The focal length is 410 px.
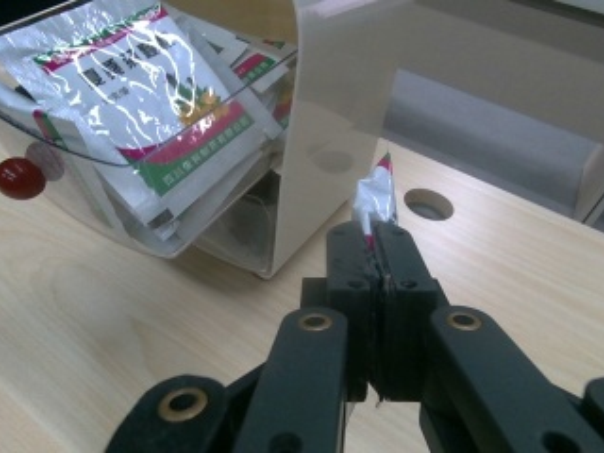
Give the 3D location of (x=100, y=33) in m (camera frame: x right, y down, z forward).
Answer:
(-0.079, -0.076, 0.165)

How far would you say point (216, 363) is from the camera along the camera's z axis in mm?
248

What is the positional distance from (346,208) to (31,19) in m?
0.264

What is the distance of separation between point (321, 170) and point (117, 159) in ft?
0.461

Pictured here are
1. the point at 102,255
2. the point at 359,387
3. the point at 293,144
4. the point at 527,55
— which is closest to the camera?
the point at 359,387

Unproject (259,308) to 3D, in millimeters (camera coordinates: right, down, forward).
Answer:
(-28, 56, 280)

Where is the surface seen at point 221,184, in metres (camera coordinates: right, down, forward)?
(-0.036, -0.019, 0.189)

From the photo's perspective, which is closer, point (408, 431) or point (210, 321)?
point (408, 431)

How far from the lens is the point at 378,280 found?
3.40 inches

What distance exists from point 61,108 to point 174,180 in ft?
0.150

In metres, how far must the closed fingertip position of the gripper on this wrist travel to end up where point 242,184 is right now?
0.105

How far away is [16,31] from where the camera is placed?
151 millimetres

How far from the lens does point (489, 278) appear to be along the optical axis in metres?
0.326

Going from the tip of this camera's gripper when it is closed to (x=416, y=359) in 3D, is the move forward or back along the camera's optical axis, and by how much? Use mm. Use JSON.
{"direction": "back", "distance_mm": 34}

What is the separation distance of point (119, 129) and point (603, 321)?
1.163ft

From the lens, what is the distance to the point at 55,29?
0.157 meters

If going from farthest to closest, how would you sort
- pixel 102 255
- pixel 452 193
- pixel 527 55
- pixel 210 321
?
1. pixel 527 55
2. pixel 452 193
3. pixel 102 255
4. pixel 210 321

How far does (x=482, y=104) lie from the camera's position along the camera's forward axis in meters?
2.153

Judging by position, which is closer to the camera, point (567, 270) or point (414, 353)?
point (414, 353)

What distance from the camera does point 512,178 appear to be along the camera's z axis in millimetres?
1647

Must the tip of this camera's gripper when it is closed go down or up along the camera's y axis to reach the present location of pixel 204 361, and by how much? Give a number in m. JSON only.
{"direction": "down", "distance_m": 0.074}

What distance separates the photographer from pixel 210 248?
275 millimetres

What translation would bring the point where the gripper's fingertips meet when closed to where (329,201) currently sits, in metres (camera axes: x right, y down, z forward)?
(0.006, -0.026, 0.199)

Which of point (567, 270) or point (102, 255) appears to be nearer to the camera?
point (102, 255)

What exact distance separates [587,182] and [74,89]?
1833mm

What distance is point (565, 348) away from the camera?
0.927 ft

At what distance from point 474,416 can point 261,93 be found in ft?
0.612
